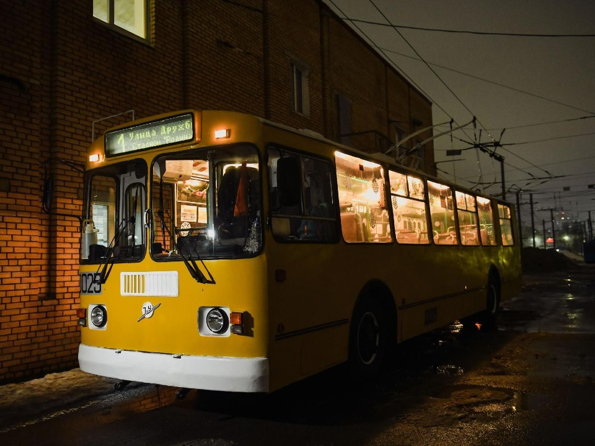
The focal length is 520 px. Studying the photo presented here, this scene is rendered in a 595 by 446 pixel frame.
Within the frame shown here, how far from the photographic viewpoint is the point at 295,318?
4.72 m

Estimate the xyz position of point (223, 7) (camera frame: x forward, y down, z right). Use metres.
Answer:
(10.95, -4.59, -1.57)

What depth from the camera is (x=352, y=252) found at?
5.81 m

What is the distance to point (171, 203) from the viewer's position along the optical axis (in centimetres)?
534

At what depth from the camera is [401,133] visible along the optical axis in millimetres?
21188

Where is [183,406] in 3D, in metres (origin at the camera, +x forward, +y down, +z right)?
(5.36, 1.91, -1.18)

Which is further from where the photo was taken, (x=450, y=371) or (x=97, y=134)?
(x=97, y=134)

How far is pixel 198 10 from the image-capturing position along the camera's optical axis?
33.3 feet

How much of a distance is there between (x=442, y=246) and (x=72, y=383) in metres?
5.76

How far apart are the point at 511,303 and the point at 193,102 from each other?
11.4 metres

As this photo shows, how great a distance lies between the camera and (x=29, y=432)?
4738 mm

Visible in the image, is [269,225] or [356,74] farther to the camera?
[356,74]

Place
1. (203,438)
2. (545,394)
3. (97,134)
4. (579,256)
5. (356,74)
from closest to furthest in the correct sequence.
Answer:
(203,438)
(545,394)
(97,134)
(356,74)
(579,256)

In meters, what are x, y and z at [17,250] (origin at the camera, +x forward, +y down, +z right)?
(6.76, 0.36, -3.68)

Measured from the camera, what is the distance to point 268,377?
4250 mm

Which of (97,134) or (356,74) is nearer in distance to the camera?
(97,134)

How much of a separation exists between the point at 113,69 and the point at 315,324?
18.9 ft

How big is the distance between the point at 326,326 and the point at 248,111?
7521 mm

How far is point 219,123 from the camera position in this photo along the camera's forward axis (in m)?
4.71

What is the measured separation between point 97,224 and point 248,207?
217 centimetres

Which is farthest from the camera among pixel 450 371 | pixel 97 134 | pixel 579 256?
pixel 579 256

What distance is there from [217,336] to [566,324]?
8.99 metres

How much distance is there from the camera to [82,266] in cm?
560
